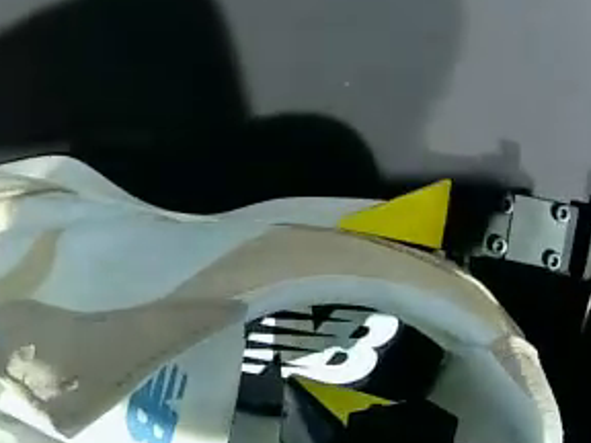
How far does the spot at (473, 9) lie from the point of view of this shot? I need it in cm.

Around 17.3cm.

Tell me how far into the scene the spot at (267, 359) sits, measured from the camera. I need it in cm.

Around 14.5cm.

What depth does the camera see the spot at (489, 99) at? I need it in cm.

Around 17.9cm.

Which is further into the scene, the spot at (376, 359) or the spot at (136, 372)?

The spot at (376, 359).

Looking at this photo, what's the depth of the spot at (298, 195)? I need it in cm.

Around 17.9cm.

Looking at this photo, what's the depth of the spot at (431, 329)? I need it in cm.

Around 10.4cm.

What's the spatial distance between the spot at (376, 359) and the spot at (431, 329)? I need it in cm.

Around 5.0cm.

